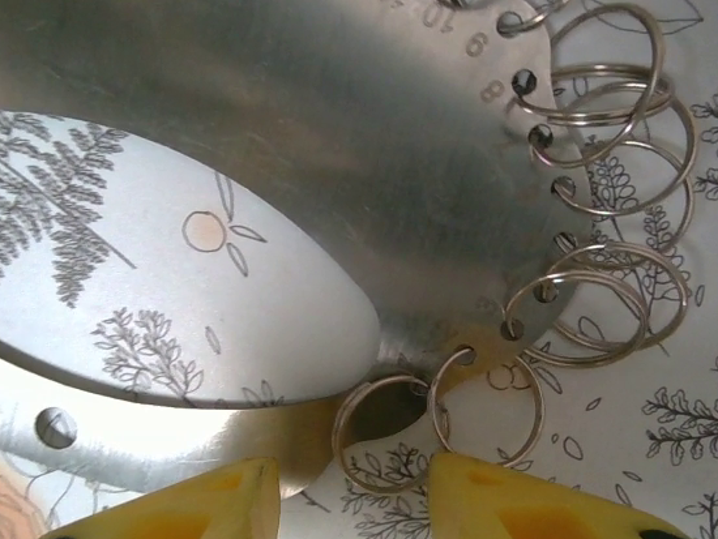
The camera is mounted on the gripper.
the spot at pixel (511, 78) camera depth (cm) = 9.1
sensor-to-spot at pixel (592, 294) distance (cm) = 9.5
depth at the spot at pixel (589, 253) (cm) = 9.4
distance camera to the spot at pixel (368, 259) (cm) = 9.5
the spot at pixel (404, 290) observed depth (cm) = 9.5
